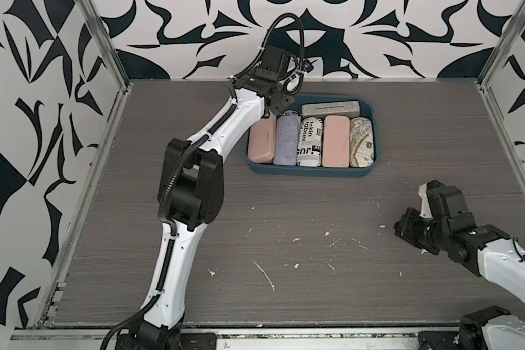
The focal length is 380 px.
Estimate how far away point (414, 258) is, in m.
0.881
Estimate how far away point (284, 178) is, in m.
1.006
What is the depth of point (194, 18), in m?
1.099
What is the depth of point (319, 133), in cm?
101.2
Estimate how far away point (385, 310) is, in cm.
81.5
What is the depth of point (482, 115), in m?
1.183
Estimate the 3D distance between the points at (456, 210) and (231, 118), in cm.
43.6
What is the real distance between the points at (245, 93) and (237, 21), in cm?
45.2
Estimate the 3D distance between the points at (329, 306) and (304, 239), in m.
0.154
